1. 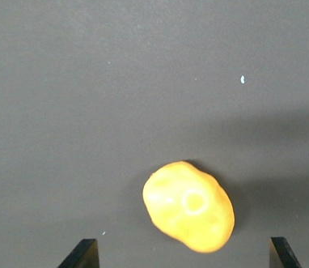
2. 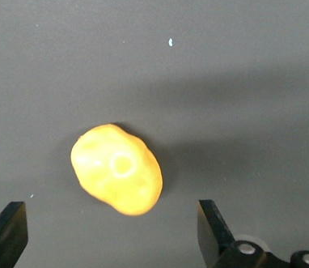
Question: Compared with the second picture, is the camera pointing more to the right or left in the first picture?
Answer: left

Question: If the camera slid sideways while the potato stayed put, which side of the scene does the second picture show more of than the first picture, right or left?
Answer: right

